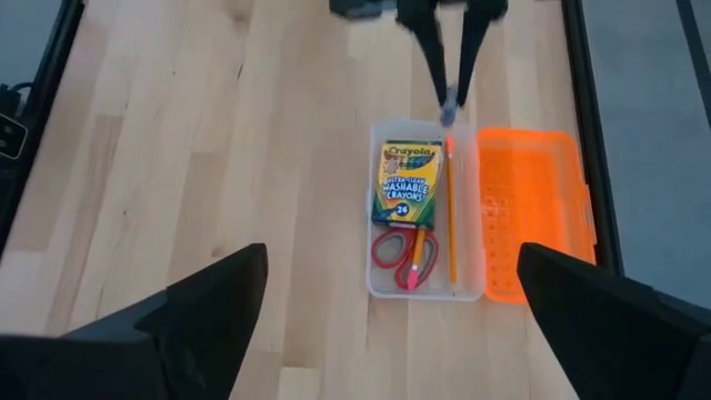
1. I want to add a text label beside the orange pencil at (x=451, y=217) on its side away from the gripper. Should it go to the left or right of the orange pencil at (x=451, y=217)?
right
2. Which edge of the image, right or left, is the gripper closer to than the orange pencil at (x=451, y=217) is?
left
